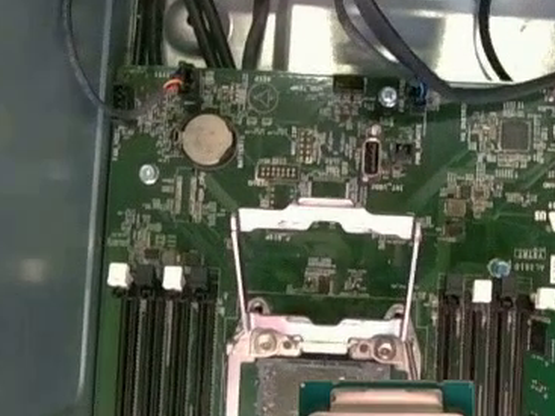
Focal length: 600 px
What distance separates the cpu cover near (x=324, y=218) from the camera in millimeters? Reply in plain English.
Estimated at 235 mm.

How far is pixel (x=483, y=132) located from the cpu cover near (x=324, y=218) in millimeters? Reply in plain English.
Looks like 73 mm.

Depth estimate for pixel (x=480, y=0), please. (Unit: millimeters) Reply in plain English.
Somewhere near 250 mm.

distance from pixel (x=511, y=38) to pixel (x=428, y=297) in millimeters? Reply in plain English.
Around 117 mm, point to point.

What's the camera depth reading for pixel (x=306, y=397) in millimeters? Reply in plain English.
151 mm, roughly.

How far apart, point to point, are pixel (x=480, y=0) and pixel (x=306, y=397) in millimeters? Reply in plain English.
I get 187 mm.

How far from the camera would you say pixel (x=511, y=38) is in millimeters? Reply in plain English.
It's about 248 mm away.

